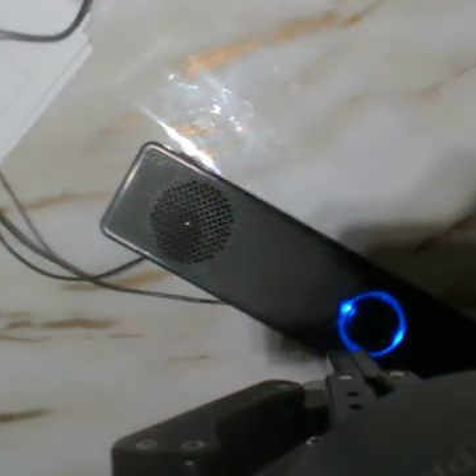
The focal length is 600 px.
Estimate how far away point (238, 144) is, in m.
0.379
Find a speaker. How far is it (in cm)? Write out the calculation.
Position in the image: (181, 216)
Opposite edges: (301, 341), (351, 251)
Span in the image = √((351 - 301)² + (341 - 251)²) = 103 px
Real span ≈ 5.8 cm
Distance from the camera = focal length · real span / span in the image = 600 · 5.8 / 103 = 33.8 cm
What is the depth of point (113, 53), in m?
0.375
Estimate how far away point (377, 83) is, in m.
0.372
